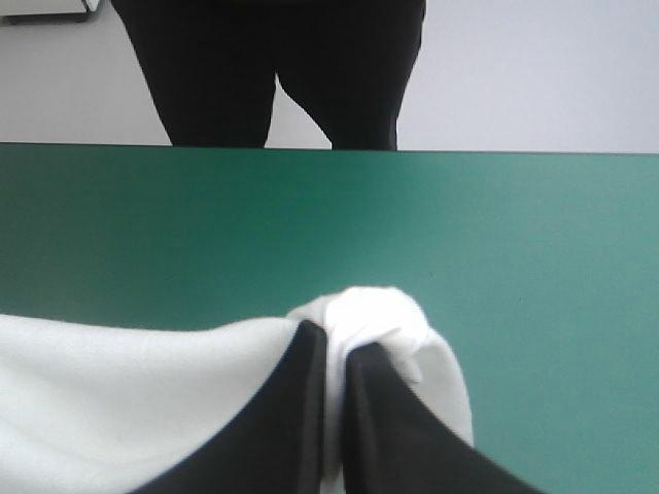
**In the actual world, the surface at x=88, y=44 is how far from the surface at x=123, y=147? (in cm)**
approx. 125.1 cm

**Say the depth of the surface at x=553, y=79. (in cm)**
approx. 134.9 cm

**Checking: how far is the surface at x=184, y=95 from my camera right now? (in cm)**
approx. 67.2 cm

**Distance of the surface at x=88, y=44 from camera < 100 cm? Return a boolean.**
false

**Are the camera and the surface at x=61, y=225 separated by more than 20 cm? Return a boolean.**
true

